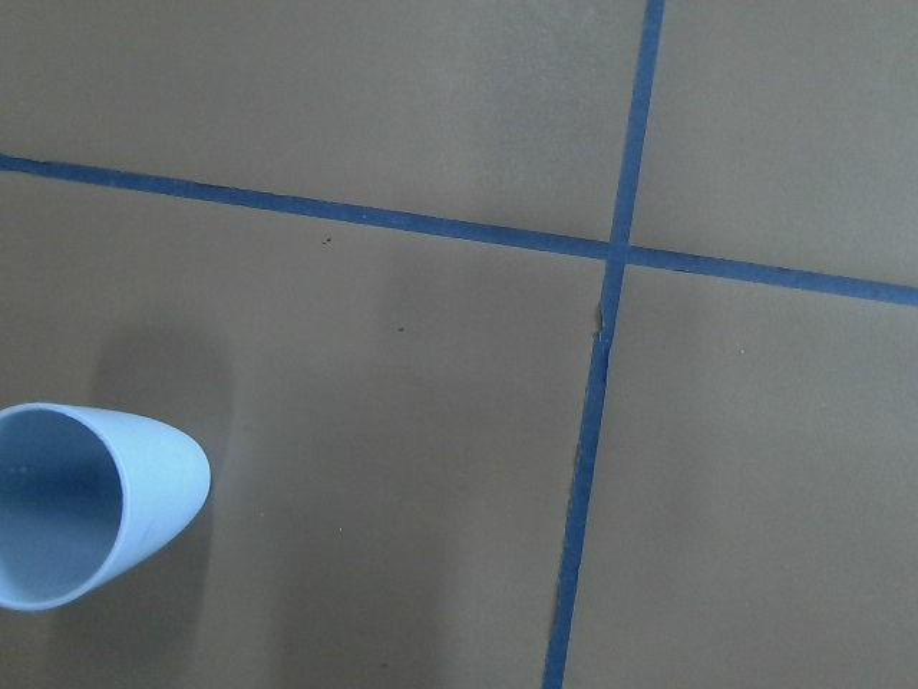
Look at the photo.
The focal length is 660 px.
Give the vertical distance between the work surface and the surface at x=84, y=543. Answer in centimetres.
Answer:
It's 5.0cm up.
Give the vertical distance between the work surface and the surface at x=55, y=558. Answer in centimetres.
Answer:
Its height is 6.9cm.
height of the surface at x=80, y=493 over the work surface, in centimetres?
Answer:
It's 3.0cm up.
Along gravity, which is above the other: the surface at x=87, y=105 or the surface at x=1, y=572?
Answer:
The surface at x=1, y=572 is higher.
